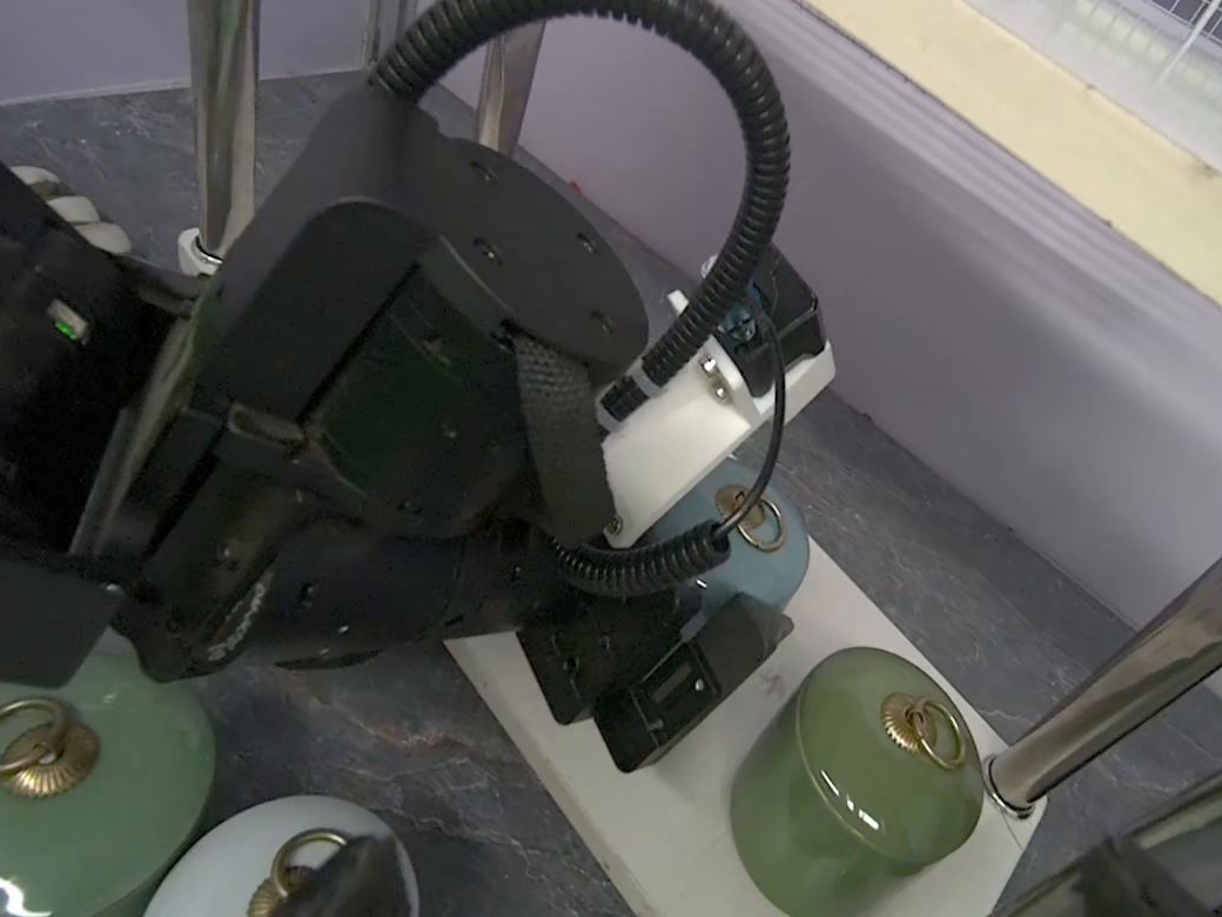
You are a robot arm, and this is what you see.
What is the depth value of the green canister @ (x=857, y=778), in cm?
27.5

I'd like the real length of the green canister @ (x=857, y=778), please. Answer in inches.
4.0

